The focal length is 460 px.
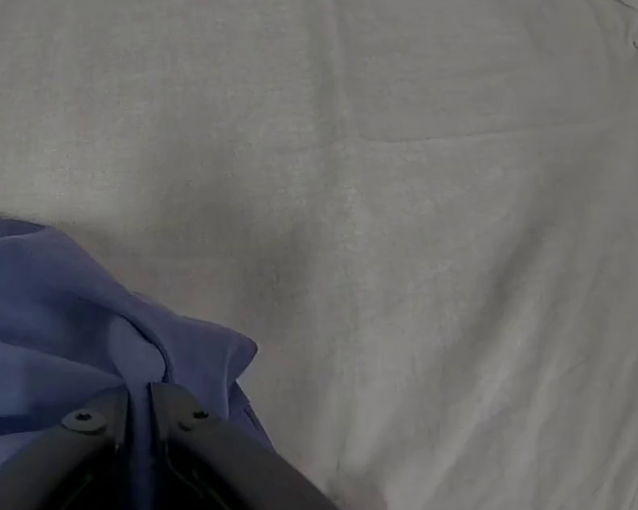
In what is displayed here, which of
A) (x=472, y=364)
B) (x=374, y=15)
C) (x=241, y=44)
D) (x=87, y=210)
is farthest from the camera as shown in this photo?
(x=374, y=15)

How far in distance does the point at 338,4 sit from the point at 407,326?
25.3cm

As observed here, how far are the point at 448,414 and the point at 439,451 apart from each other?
0.019 metres

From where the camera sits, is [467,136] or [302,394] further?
[467,136]

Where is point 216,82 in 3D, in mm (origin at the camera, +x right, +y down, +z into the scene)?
(-60, -108, 267)

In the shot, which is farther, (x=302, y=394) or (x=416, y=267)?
(x=416, y=267)

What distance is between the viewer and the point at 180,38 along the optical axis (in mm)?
275

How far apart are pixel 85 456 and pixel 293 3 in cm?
34.2

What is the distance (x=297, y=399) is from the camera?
208mm

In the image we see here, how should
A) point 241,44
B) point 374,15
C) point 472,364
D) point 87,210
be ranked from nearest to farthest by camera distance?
point 87,210, point 472,364, point 241,44, point 374,15

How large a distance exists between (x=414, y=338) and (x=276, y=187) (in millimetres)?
108

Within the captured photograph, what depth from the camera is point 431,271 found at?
25.5cm

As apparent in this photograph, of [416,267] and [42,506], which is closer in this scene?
[42,506]

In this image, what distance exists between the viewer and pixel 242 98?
267 mm

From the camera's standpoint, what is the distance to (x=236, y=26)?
0.294 metres

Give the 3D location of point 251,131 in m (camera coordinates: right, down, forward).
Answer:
(-0.037, -0.072, 0.258)

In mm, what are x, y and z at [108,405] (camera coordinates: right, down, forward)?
(-45, 36, 92)

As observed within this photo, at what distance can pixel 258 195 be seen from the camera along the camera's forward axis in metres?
0.242

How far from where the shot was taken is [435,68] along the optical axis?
1.078ft

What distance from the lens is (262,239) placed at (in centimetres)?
23.3

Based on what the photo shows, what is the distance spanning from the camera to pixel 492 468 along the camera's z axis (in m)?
0.225

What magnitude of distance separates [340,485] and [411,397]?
0.179 feet
